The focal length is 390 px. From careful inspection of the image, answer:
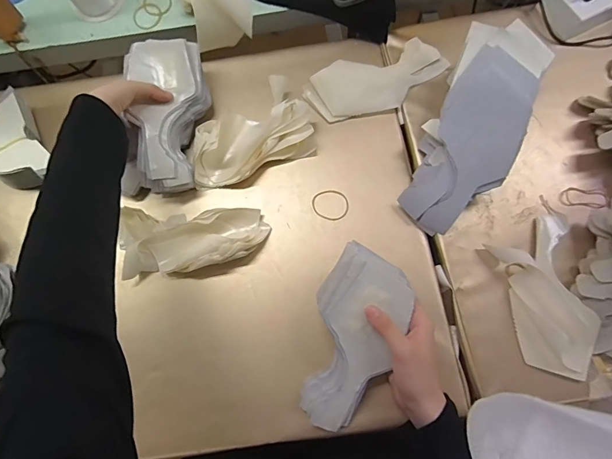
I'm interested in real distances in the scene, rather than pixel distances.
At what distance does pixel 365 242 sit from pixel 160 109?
0.31 metres

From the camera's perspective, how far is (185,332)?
1.549 feet

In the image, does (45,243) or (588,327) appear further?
(588,327)

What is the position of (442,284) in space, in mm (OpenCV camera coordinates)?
(168, 67, 486)

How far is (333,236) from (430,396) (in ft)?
0.69

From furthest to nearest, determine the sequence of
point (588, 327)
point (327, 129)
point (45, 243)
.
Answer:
1. point (327, 129)
2. point (588, 327)
3. point (45, 243)

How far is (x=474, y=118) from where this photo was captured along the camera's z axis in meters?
0.46

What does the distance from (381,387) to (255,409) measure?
0.488ft

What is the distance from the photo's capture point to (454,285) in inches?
18.87

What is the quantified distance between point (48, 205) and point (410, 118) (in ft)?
1.45

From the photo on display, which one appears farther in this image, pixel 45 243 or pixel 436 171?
pixel 436 171

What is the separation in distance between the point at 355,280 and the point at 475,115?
0.792ft

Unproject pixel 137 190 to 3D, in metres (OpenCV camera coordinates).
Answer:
(-0.223, -0.052, 0.508)

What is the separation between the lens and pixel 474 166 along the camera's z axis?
1.533ft

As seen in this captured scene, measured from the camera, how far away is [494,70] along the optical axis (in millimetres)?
463

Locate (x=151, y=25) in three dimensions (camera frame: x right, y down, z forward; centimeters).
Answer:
(-22.5, -29.7, 55.8)

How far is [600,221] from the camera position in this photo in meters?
0.46

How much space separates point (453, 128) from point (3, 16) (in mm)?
613

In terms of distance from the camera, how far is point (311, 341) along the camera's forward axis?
47.2 centimetres

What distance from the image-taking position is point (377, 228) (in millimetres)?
504

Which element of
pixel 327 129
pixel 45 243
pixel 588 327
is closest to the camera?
pixel 45 243

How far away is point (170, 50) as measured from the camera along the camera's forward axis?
49.4 cm

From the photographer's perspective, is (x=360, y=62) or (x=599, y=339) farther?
(x=360, y=62)
